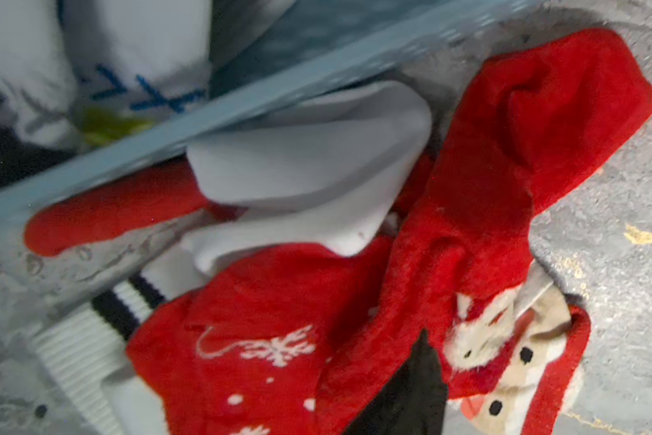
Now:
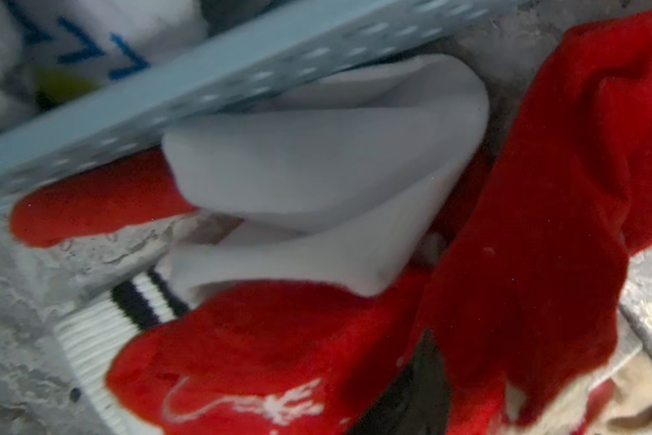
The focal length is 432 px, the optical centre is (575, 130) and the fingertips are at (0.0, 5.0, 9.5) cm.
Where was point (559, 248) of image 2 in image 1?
[489, 203]
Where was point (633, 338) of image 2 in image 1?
[546, 277]
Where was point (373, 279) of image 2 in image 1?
[355, 240]
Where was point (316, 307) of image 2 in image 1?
[308, 268]
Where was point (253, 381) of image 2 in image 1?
[262, 327]
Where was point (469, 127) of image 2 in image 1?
[418, 130]
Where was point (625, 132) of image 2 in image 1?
[530, 127]
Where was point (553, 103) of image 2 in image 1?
[479, 111]
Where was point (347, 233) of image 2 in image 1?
[333, 208]
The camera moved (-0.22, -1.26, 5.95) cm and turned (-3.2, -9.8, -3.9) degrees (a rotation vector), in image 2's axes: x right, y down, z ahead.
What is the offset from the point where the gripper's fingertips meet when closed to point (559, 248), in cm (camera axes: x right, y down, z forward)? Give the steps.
Same point in image 1: (489, 203)
Lens distortion: small
Corrected for the turn = (489, 203) rotated by (3.2, 9.8, 3.9) degrees = (561, 174)
Disparity in y = 174 - 248 = -74 px
Pixels from centre = 174 - 130 = 44 px
Depth = (focal length * move down - pixels from centre * move ahead) / disparity = (432 * (-1.26) - 44 * 5.95) / (-74) = (-544.32 - 261.8) / (-74) = -806.12 / (-74) = 10.9 cm
Right of the camera ~ -0.4 cm
Down from the camera ~ 2.8 cm
Offset = (right, down, depth) - fingertips = (-0.4, 2.8, 10.9) - (0.0, 5.0, 9.5) = (-0.4, -2.2, 1.4) cm
Between the fingers? no
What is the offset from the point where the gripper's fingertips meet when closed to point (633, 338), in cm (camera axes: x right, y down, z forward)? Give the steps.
Same point in image 1: (546, 277)
Lens distortion: small
Corrected for the turn = (546, 277) rotated by (3.2, 9.8, 3.9) degrees = (611, 251)
Disparity in y = 251 - 338 = -87 px
Pixels from centre = 251 - 130 = 121 px
Depth = (focal length * move down - pixels from centre * move ahead) / disparity = (432 * (-1.26) - 121 * 5.95) / (-87) = (-544.32 - 719.95) / (-87) = -1264.27 / (-87) = 14.5 cm
Right of the camera ~ 2.0 cm
Down from the camera ~ 6.5 cm
Offset = (right, down, depth) - fingertips = (2.0, 6.5, 14.5) - (0.0, 5.0, 9.5) = (2.0, 1.5, 5.0) cm
Between the fingers? no
